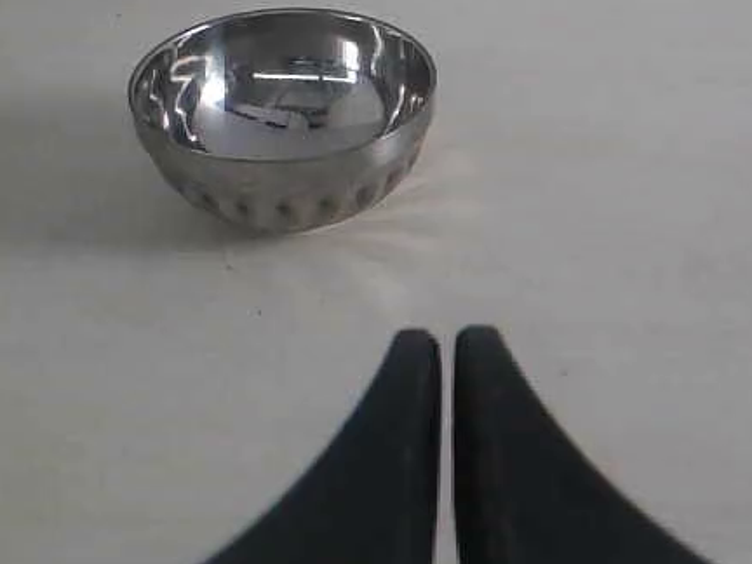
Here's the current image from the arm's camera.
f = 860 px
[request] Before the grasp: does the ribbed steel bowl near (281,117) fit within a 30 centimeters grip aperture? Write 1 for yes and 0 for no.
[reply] 1
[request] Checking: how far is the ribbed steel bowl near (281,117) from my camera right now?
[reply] Approx. 43.2 centimeters.
